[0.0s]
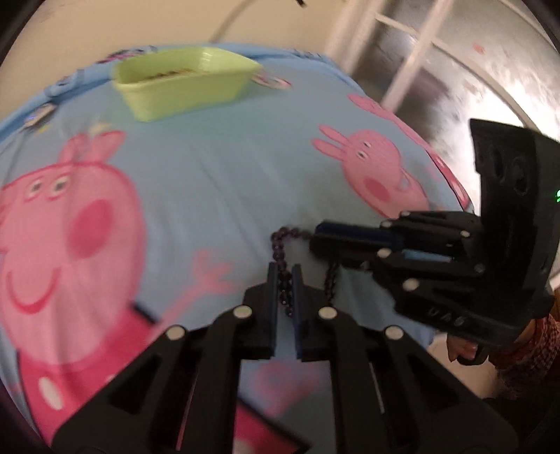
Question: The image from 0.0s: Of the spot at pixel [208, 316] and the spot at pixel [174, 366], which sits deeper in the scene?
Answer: spot at pixel [208, 316]

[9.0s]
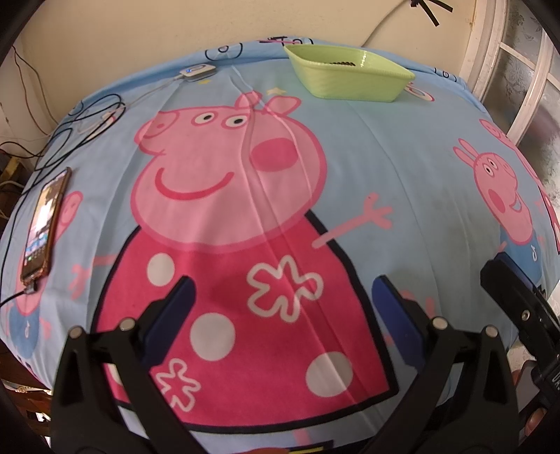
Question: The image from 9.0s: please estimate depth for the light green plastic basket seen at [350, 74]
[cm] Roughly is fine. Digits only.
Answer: 21

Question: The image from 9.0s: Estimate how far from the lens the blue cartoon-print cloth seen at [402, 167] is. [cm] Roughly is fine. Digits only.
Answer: 18

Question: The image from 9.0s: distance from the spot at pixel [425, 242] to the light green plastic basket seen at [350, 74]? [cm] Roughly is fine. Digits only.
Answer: 21

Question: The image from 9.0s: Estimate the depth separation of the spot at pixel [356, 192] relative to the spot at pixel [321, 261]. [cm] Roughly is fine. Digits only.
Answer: 3

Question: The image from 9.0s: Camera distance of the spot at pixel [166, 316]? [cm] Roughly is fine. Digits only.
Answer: 8

